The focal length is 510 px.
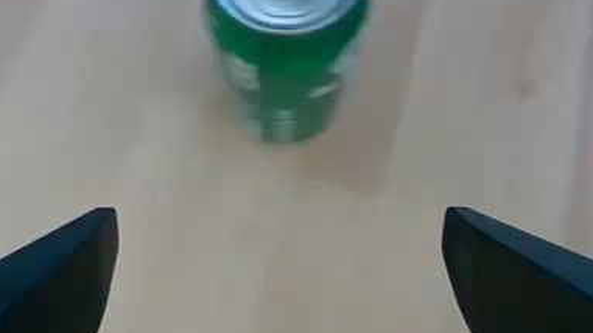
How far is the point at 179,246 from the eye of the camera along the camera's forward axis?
0.27 m

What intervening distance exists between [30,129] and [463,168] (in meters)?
0.25

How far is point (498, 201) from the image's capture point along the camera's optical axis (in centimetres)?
28.8

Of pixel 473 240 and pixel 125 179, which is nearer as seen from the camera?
pixel 473 240

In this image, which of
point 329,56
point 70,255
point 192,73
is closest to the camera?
point 70,255

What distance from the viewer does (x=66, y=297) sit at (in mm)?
78

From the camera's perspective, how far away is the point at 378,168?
28.8 centimetres

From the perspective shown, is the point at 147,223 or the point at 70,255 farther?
the point at 147,223

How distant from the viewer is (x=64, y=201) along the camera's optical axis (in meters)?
0.27

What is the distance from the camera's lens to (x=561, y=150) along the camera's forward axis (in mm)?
297

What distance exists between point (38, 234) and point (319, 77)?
185 mm

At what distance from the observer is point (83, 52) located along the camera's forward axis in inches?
11.63

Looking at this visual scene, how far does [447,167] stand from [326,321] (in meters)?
0.11

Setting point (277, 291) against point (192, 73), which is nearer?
point (277, 291)

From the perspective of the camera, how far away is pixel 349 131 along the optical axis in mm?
293

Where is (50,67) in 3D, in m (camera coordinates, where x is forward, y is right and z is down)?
(0.292, -0.152, -0.061)

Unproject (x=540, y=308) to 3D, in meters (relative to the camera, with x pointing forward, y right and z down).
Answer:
(0.082, 0.036, 0.021)

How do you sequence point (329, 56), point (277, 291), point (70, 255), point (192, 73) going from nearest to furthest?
point (70, 255) → point (329, 56) → point (277, 291) → point (192, 73)

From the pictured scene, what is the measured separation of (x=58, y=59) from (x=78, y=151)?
0.06 metres

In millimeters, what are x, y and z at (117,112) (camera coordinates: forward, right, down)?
(287, -107, -32)

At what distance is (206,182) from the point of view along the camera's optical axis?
28.1 centimetres

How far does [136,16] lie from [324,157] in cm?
14.7

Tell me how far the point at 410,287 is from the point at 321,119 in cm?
9.9
